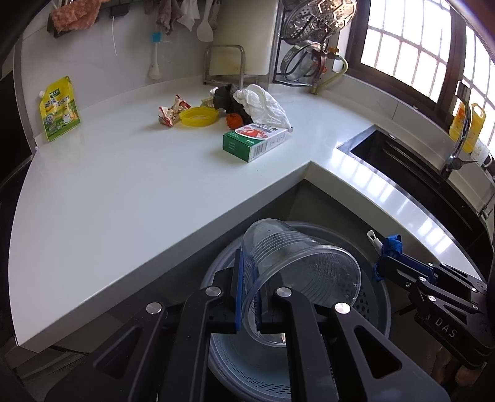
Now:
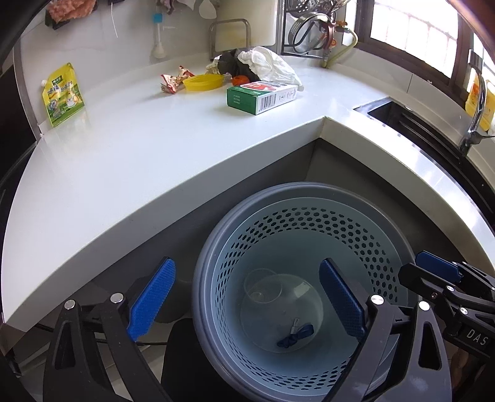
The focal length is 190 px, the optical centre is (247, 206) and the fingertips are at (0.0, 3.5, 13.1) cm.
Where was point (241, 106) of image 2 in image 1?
[235, 152]
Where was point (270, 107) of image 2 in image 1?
[261, 153]
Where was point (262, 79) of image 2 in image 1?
[254, 121]
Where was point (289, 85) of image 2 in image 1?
[279, 129]
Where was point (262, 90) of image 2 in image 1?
[255, 137]
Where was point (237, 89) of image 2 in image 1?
[232, 135]
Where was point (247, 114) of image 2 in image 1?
[241, 161]
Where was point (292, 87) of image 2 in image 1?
[282, 132]
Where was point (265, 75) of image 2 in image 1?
[258, 118]
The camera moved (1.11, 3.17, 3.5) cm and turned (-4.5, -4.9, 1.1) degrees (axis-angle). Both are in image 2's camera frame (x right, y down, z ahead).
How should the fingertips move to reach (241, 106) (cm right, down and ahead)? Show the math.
Match in image 1: (235, 152)
Lens distortion: too large to triangulate
Depth by eye ~ 21.7 cm
Right of the camera ~ -0.8 cm
Down from the camera ~ -12.7 cm
Offset = (right, down, depth) - fingertips = (-0.8, -12.7, 21.7) - (0.0, 3.5, 13.1) = (-0.8, -16.2, 8.6) cm
Is that point where the fingertips would close? no
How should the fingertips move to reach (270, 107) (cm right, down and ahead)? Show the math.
Match in image 1: (261, 153)
Lens distortion: too large to triangulate
Depth by eye ~ 22.4 cm
Right of the camera ~ 3.0 cm
Down from the camera ~ -13.1 cm
Offset = (right, down, depth) - fingertips = (3.0, -13.1, 22.4) - (0.0, 3.5, 13.1) = (3.0, -16.6, 9.3) cm
Is that point where the fingertips would close? no
